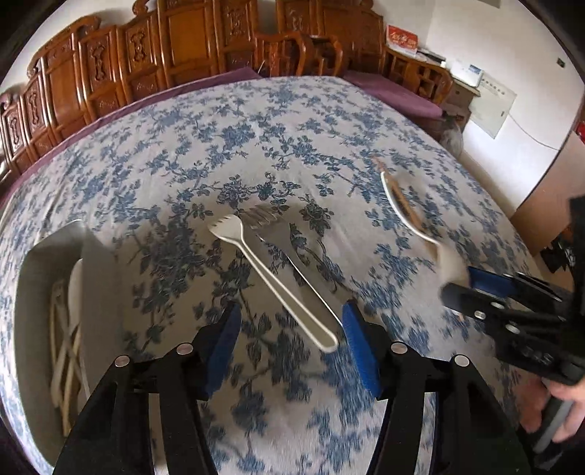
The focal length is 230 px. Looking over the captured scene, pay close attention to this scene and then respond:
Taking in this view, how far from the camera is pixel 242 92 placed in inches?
15.23

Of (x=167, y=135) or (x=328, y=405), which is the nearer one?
(x=328, y=405)

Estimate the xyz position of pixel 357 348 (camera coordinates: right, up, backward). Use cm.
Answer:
(2.9, -4.4, -8.9)

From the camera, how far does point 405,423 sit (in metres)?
0.042

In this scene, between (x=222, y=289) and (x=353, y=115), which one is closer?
(x=222, y=289)

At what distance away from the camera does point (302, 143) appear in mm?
277

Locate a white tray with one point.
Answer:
(40, 278)

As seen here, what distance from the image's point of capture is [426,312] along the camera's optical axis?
0.534 feet

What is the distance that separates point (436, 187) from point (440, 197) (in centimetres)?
1.9

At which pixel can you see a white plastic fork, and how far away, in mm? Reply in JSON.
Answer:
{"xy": [271, 281], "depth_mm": 168}

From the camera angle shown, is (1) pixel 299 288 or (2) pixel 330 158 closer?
(1) pixel 299 288

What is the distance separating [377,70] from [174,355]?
1629 millimetres

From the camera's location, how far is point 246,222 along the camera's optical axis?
0.609ft

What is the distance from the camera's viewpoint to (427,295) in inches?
6.74

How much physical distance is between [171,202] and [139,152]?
15.5 centimetres

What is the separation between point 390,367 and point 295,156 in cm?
24.8

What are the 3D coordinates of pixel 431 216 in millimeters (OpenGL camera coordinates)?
(162, 37, -223)

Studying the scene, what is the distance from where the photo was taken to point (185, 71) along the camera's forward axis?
28.83 inches

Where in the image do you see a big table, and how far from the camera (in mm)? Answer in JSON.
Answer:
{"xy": [256, 121], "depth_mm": 308}

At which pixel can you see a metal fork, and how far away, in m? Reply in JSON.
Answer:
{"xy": [293, 256], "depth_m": 0.185}

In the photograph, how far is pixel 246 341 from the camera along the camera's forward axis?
0.146 m
